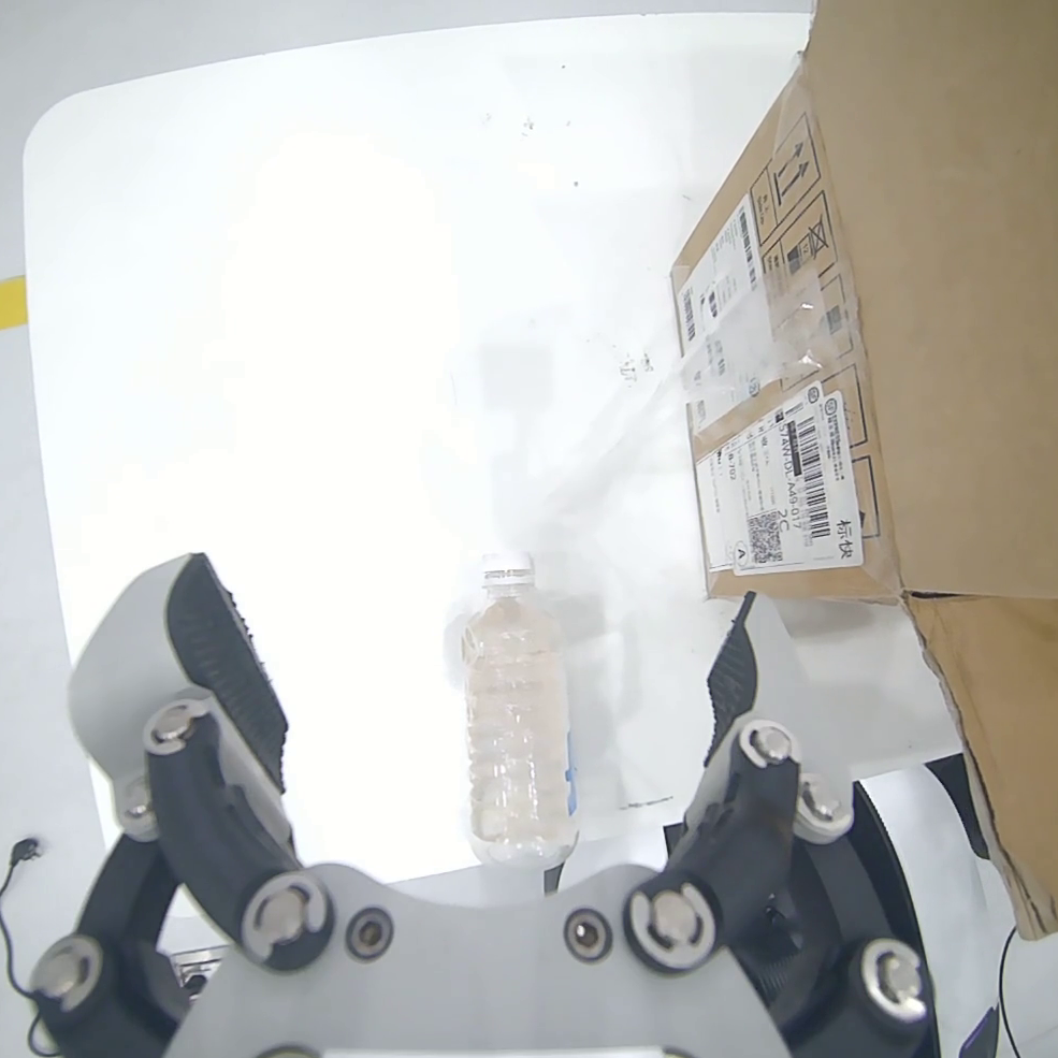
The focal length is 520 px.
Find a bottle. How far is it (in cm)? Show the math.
Location: (524, 821)
Opposite edges: (512, 552), (525, 865)
Size in the image = √((525 − 512)² + (865 − 552)²) = 313 px
Real size ≈ 17.0 cm
Depth = focal length × real size ÷ size in the image = 520 × 17.0 ÷ 313 = 28.2 cm
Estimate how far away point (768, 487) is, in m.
0.265
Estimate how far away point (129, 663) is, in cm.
8.3
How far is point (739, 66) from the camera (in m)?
0.363
